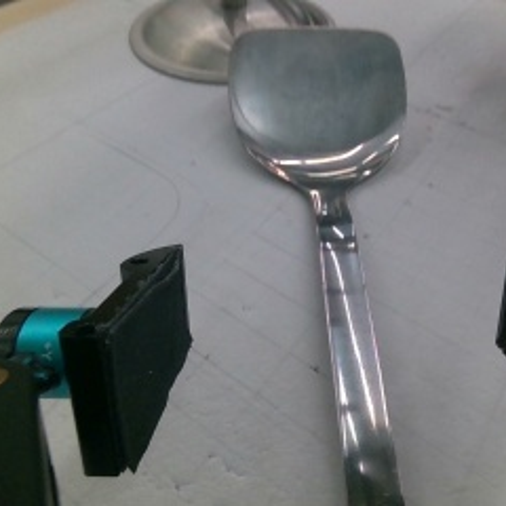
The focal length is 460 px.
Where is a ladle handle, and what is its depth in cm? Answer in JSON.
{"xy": [365, 433], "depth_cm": 14.8}
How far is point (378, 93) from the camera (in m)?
0.230
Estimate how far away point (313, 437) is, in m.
0.151
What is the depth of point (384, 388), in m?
0.162
